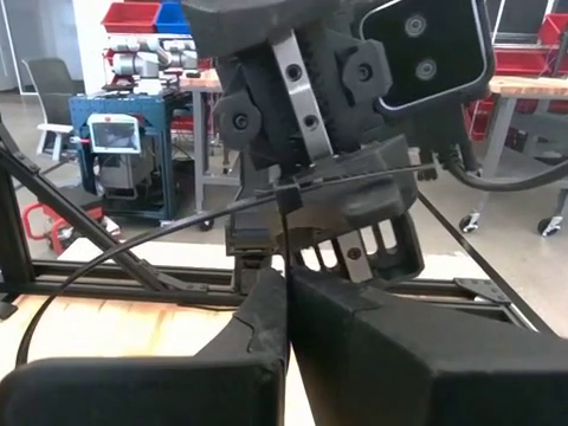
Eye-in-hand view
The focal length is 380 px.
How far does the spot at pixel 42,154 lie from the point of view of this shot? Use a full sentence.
The spot at pixel 42,154 lies at roughly 262.5 centimeters from the camera.
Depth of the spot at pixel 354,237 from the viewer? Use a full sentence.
The distance from the camera to the spot at pixel 354,237 comes out to 17.4 centimeters.
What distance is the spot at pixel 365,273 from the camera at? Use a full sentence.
The camera sees the spot at pixel 365,273 at a depth of 17.8 centimeters.
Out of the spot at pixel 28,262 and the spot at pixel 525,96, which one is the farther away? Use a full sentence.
Of the two, the spot at pixel 28,262 and the spot at pixel 525,96, the farther is the spot at pixel 525,96.
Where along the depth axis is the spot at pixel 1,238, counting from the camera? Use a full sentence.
The spot at pixel 1,238 appears at a camera distance of 51.3 centimeters.
